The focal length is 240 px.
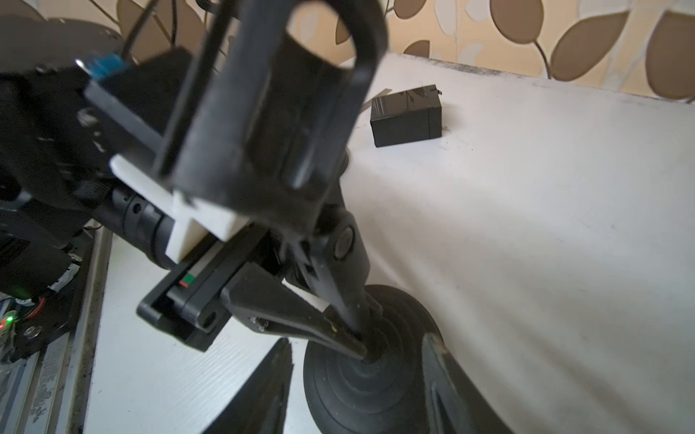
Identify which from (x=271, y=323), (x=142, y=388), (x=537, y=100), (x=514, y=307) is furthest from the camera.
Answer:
(x=537, y=100)

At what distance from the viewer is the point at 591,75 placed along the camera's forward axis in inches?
14.39

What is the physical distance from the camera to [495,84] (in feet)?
1.365

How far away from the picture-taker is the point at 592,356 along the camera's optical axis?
0.164 m

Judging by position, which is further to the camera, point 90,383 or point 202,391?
point 90,383

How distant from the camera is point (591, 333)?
172 mm

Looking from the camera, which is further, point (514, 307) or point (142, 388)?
point (142, 388)

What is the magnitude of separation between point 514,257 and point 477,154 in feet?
0.477

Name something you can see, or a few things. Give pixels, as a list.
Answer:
- pole (344, 285)

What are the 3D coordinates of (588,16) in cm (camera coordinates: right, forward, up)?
(32.7, 33.8, 25.5)

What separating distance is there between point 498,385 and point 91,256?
0.540 metres

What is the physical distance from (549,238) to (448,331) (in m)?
0.127

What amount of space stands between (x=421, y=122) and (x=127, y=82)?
1.093 feet

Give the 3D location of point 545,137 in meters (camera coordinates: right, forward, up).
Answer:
(0.243, 0.308, 0.089)

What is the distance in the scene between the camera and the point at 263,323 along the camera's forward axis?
5.24 inches

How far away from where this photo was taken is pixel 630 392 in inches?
5.89

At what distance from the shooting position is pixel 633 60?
32.6cm

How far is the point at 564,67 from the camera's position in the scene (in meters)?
0.385
